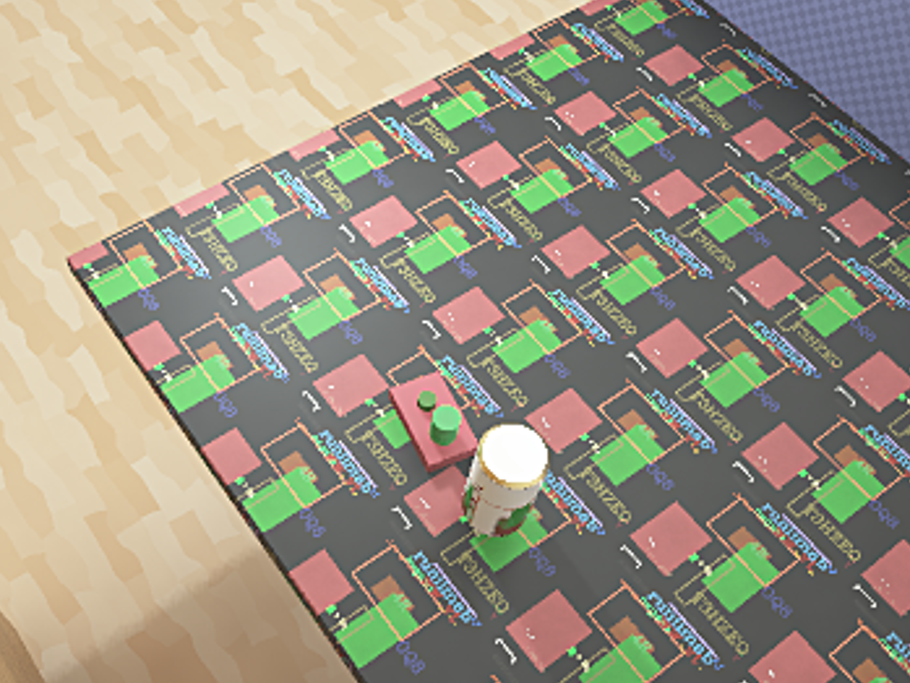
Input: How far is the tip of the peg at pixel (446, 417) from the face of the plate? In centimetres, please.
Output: 3.3
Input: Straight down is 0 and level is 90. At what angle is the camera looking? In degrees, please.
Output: 34
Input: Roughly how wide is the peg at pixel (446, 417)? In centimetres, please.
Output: 2.9
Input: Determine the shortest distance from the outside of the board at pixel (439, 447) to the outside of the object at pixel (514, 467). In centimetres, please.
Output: 2.7
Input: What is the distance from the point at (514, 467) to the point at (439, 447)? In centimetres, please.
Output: 13.7
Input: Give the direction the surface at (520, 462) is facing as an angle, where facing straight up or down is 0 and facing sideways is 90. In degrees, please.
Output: 0
